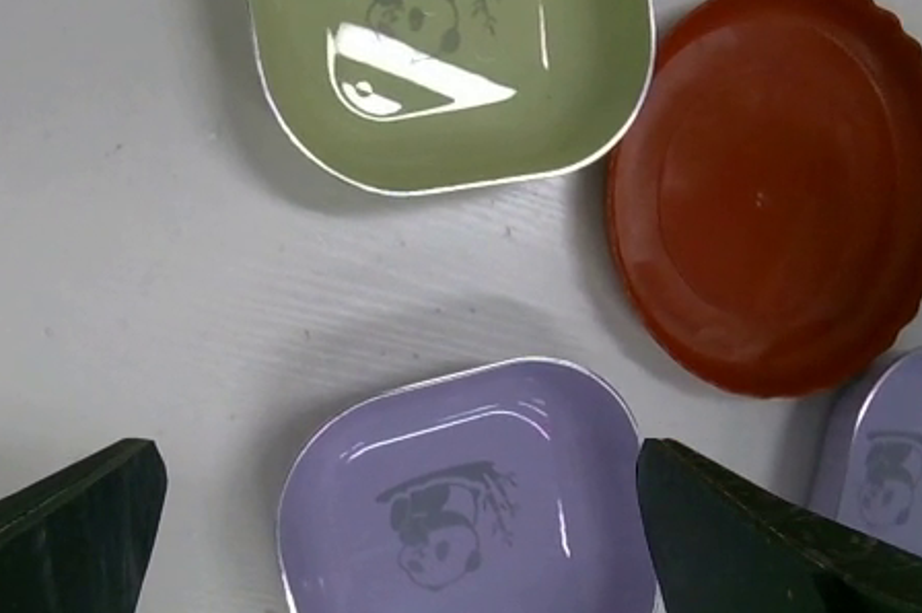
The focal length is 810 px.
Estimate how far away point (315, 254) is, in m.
0.300
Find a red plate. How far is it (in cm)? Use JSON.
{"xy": [785, 161], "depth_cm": 34.9}
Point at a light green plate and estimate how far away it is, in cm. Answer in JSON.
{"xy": [455, 25], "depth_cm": 30.2}
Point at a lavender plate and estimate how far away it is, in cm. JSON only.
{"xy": [470, 581], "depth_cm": 33.6}
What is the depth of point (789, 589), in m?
0.090
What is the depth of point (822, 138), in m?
0.352
